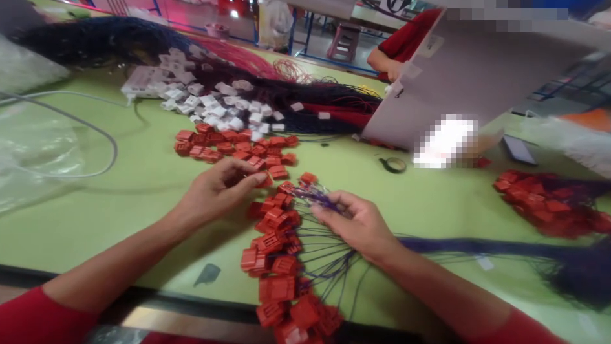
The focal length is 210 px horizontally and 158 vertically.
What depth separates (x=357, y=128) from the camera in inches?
19.85

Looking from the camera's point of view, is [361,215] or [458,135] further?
[458,135]

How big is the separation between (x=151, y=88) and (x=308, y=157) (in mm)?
388

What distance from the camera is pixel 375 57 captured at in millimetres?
772

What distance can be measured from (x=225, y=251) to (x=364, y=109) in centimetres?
46.1

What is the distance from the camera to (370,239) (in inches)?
9.13

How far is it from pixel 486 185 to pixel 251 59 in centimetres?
87.6

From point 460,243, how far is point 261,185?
370 millimetres

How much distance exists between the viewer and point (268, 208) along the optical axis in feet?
1.029

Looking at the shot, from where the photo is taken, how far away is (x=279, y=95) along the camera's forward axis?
0.486 meters

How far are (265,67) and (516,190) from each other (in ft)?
2.733

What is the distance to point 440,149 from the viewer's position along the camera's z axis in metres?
0.446

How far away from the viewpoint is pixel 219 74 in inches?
17.88

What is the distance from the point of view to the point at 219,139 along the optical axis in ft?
1.376

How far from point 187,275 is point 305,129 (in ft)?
1.300

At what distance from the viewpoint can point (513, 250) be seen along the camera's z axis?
36.2 centimetres

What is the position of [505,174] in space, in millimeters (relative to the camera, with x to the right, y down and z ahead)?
(499, 10, 472)

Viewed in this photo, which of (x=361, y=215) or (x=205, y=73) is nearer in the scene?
(x=361, y=215)

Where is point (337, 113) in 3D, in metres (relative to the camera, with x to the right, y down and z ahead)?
(0.081, -0.197, 0.495)

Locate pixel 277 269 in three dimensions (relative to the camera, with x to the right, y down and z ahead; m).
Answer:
(-0.033, 0.158, 0.277)
